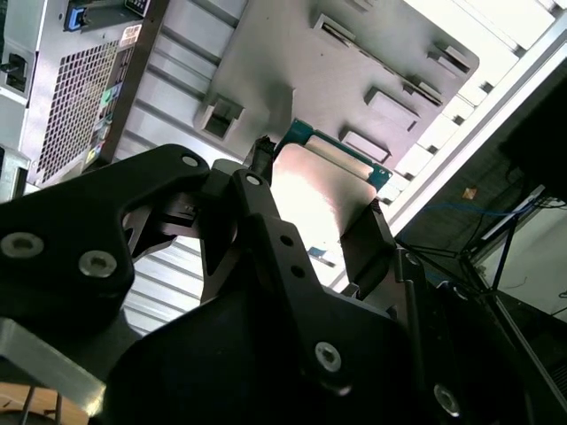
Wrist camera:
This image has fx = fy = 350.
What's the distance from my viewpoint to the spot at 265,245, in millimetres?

That's 84 millimetres.

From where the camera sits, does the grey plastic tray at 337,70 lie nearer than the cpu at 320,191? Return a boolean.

False

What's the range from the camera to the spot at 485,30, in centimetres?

Approximately 32.1 centimetres.

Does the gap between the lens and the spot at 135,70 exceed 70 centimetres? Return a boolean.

False

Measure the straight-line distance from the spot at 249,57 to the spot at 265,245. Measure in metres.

About 0.298 metres apart.

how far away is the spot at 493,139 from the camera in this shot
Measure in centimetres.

123.6 centimetres from the camera.

